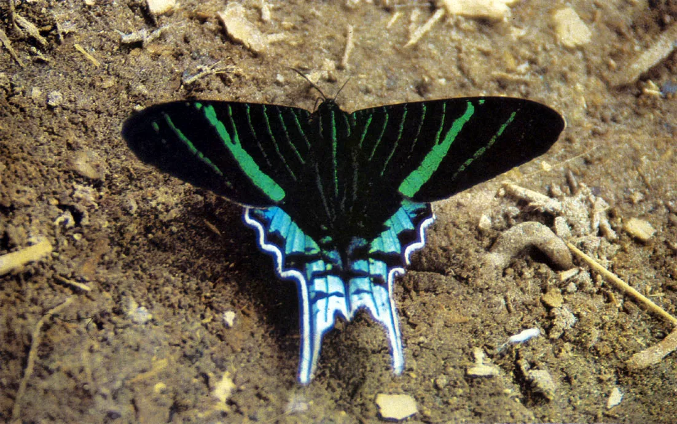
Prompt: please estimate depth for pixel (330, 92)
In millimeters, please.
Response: 106 mm

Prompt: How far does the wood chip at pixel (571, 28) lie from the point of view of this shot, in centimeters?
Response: 12.0 cm

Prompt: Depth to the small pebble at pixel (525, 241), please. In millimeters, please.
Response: 95 mm

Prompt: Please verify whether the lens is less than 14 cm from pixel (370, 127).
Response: Yes

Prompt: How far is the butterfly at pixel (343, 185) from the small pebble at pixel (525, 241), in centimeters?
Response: 3.0 cm

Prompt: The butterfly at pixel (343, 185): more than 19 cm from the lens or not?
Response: No

